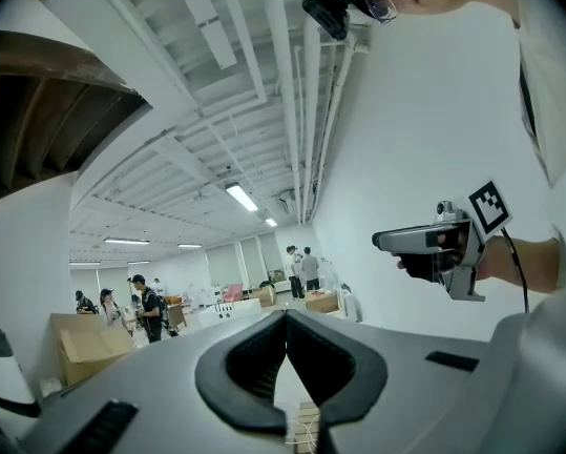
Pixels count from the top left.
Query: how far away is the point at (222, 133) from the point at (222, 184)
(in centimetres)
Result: I'd say 89.5 centimetres.
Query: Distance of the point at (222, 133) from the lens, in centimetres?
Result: That's 145.2 centimetres.
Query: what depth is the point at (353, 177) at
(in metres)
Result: The camera is 1.589 metres from the point at (353, 177).
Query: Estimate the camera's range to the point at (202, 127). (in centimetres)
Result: I'd say 130.3 centimetres.
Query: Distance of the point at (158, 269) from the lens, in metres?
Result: The depth is 4.529 metres.
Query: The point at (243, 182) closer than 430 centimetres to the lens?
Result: Yep
